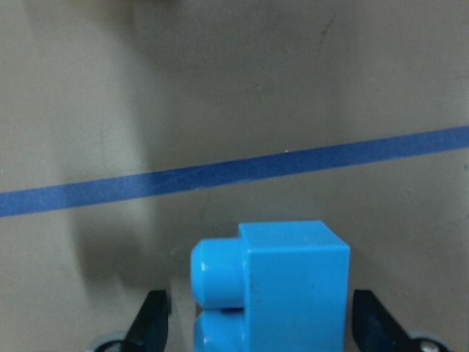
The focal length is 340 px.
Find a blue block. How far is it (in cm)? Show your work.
Location: (279, 276)
Opposite edges: (192, 286), (346, 286)
Span in pixels = 346 − 192 = 154 px
True span ≈ 5.7 cm
Depth = focal length × true span ÷ span in pixels = 340 × 5.7 ÷ 154 = 12.6 cm
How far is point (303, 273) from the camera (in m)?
0.122
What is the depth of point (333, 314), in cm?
12.6
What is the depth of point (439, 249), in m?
0.166
